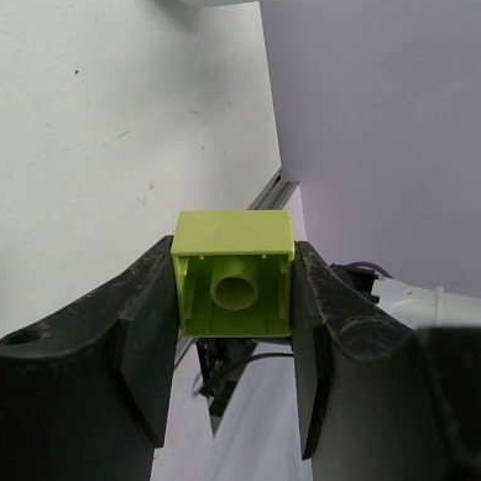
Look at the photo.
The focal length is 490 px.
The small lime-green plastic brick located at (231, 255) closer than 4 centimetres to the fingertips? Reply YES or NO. YES
